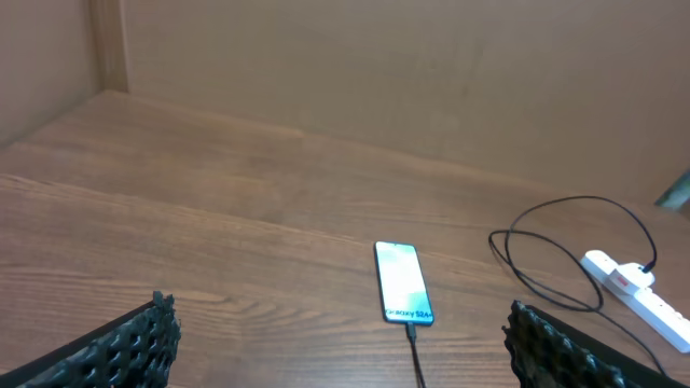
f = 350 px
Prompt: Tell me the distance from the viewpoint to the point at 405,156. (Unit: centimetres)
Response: 92.1 centimetres.

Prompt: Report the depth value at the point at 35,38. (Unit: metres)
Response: 0.669 metres.

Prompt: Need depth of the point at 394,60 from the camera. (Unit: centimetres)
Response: 81.2 centimetres.

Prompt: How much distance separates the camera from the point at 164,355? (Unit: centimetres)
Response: 9.0 centimetres.

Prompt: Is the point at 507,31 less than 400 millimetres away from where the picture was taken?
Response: Nope.

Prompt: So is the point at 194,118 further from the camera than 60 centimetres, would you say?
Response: Yep.

